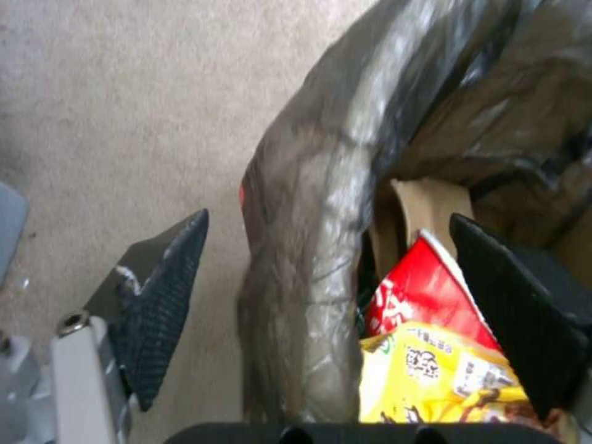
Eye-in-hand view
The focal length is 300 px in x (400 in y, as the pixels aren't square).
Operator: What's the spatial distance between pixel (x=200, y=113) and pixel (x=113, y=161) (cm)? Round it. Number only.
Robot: 9
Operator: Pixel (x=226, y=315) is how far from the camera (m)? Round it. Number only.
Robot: 0.29
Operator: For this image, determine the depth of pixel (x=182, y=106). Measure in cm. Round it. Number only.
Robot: 32
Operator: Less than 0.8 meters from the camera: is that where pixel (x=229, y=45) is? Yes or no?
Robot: Yes.
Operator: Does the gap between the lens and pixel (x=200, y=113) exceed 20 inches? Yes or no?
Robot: No.
